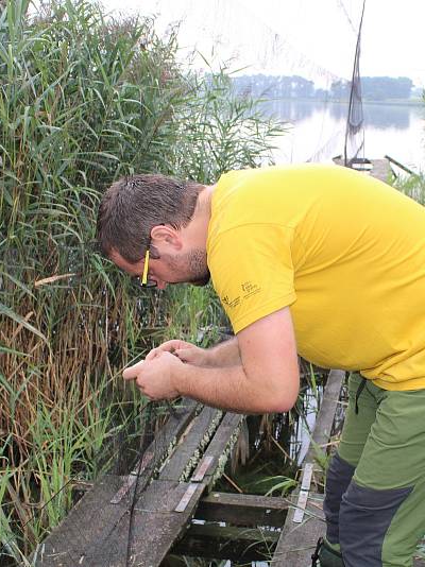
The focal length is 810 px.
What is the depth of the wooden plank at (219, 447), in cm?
373.2
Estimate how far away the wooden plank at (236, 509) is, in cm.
319.7
